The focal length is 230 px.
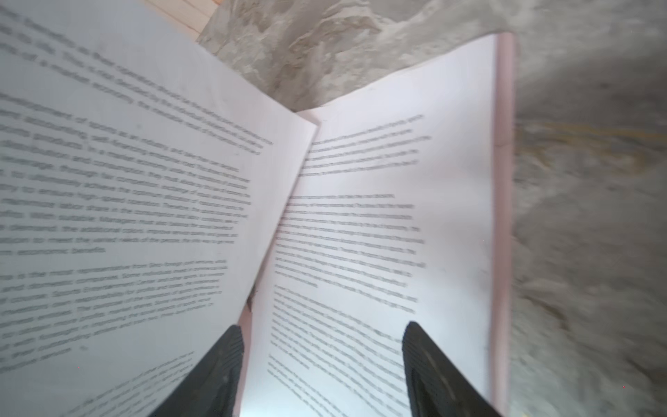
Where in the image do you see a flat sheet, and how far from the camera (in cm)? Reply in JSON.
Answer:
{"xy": [378, 217], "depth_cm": 15.9}

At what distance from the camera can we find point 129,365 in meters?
0.161

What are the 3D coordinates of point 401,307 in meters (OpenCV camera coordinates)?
(0.051, 0.059, 0.143)

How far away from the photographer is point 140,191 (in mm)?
139

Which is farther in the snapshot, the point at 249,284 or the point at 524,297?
the point at 249,284

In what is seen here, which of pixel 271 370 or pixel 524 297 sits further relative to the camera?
pixel 271 370

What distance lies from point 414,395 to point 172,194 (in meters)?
0.161

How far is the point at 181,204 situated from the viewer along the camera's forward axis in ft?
0.513

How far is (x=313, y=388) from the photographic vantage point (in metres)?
0.185

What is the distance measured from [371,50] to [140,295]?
0.233m

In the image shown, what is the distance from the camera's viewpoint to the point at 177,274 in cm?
16.8

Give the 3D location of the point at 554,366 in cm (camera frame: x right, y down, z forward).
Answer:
(9.9, 6.3, 9.7)

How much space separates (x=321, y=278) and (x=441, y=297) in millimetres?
91

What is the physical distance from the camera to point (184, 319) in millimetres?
181

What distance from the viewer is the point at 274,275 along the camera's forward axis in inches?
9.22

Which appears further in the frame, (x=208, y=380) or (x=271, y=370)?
(x=271, y=370)

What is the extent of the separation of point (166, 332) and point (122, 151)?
12.5cm

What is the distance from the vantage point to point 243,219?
192mm
